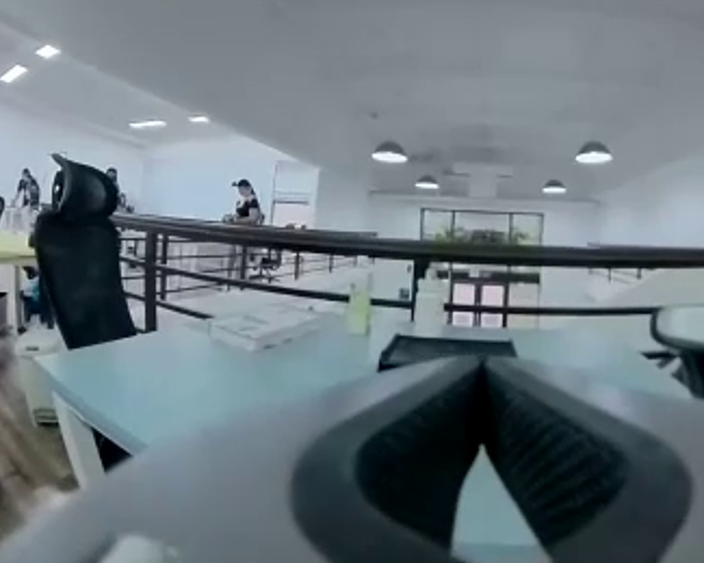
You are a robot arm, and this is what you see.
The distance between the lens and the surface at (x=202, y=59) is 293.9 cm.
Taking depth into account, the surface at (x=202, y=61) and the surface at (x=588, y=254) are 379.5 cm apart.
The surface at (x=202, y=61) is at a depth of 295.9 cm.
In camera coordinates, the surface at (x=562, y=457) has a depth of 7.2 cm.
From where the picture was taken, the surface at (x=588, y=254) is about 93.8 cm away.
